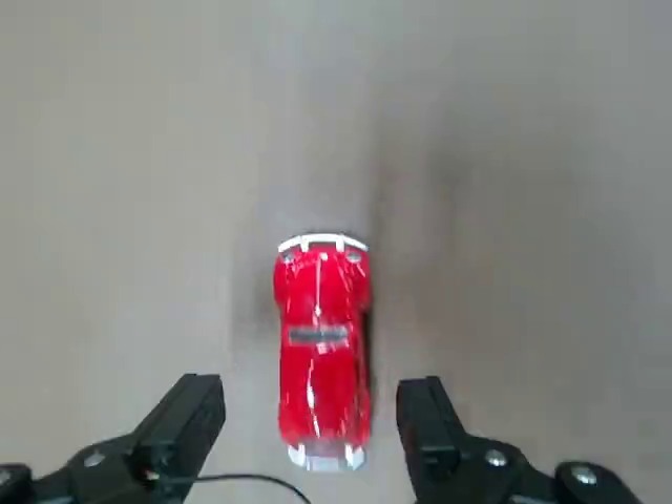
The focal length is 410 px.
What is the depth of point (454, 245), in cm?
20.1
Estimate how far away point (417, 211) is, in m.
0.201
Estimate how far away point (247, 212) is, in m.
0.206
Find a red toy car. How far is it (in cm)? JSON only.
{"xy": [322, 352], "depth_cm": 18.3}
